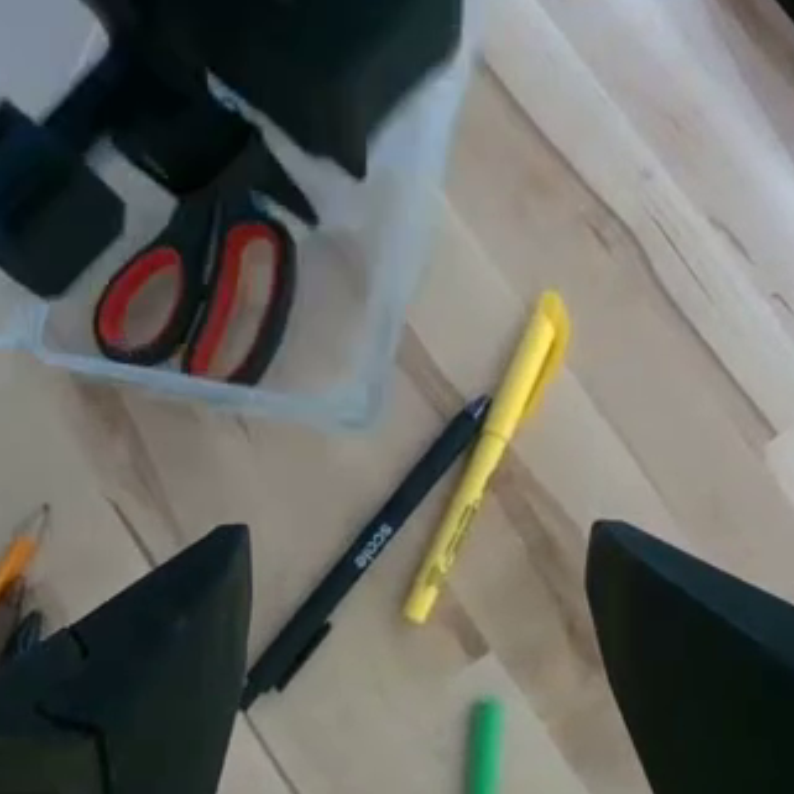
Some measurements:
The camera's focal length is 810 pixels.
Query: Lateral offset direction of the yellow pen at (488, 446) relative to the TCP: left or right? Answer in a sentence.
Result: The answer is right.
Query: Which way, and how far, should the hand shift sideways to be centered on the black pen at (379, 545)? Tell me briefly.
Result: Estimate: 0.4 cm left.
Query: Compute the distance along the gripper's forward axis from the finger tips to the black pen at (379, 545). Tell me briefly.
Result: Something like 16.6 cm.
Query: Forward distance along the gripper's pointing direction, fingertips to the yellow pen at (488, 446)? Tell me briefly.
Result: Estimated 18.7 cm.
